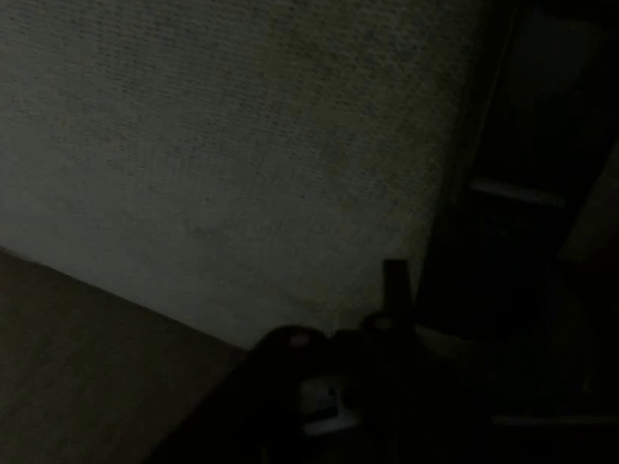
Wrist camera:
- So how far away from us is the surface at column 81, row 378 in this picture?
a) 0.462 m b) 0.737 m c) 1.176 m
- a
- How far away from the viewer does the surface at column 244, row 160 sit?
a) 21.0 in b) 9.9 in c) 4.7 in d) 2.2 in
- b
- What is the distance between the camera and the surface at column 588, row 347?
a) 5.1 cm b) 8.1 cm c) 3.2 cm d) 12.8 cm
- d
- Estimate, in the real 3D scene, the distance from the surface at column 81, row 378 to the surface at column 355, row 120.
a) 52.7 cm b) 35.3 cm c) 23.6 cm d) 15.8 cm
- b
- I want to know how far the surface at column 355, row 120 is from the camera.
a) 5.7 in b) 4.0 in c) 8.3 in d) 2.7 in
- c
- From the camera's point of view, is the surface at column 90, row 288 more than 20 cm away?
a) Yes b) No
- a
